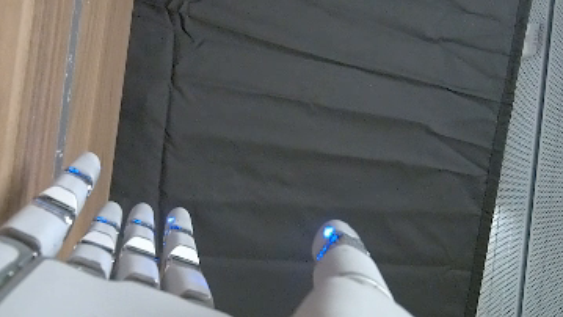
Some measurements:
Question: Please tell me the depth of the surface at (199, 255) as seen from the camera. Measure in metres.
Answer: about 0.604m

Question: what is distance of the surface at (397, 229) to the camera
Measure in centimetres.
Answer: about 81.3cm

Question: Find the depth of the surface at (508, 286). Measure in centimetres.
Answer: about 162.2cm

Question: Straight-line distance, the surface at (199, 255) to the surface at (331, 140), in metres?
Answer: about 0.341m

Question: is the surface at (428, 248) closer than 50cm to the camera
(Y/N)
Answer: N

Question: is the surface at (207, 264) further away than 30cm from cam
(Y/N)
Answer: Y

